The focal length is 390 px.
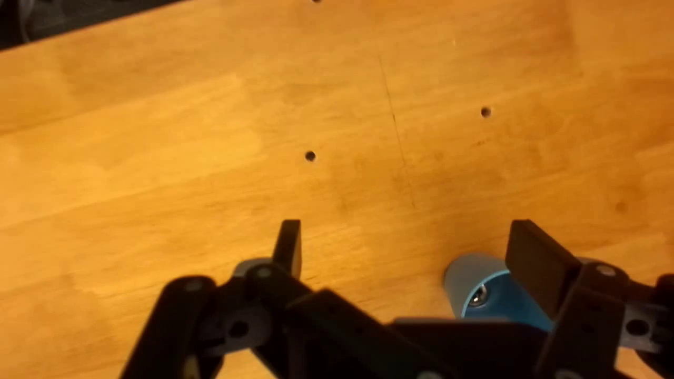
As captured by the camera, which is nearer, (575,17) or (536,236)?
(536,236)

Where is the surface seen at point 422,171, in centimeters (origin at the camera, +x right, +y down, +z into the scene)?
(7.4, -1.8, 34.1)

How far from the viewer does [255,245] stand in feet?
1.155

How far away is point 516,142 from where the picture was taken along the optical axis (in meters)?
0.337

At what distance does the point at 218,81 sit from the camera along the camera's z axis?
334mm

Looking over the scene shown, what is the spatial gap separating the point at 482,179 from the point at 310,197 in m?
0.152

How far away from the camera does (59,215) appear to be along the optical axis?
351 mm

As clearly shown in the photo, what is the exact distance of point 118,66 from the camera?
1.096 ft

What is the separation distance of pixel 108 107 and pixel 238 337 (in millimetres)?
307

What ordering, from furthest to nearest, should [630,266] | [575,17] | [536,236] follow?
[630,266] → [575,17] → [536,236]

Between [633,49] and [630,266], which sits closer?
[633,49]

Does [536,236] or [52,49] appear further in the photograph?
[52,49]

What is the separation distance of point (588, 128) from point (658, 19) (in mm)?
103

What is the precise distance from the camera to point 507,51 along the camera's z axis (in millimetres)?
327

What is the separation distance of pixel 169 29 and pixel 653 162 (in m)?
0.433

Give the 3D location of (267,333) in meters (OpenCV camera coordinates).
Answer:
(-0.021, 0.042, 0.114)

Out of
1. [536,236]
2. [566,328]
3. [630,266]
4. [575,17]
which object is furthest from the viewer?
[630,266]

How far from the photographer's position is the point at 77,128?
1.118 feet

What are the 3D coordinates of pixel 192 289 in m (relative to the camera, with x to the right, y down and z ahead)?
(-0.038, 0.026, 0.102)

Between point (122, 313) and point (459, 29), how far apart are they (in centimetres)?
39.7

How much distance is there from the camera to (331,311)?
0.293 ft

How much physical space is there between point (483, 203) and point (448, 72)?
11.8 cm

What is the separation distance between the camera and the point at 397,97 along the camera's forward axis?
1.093 ft
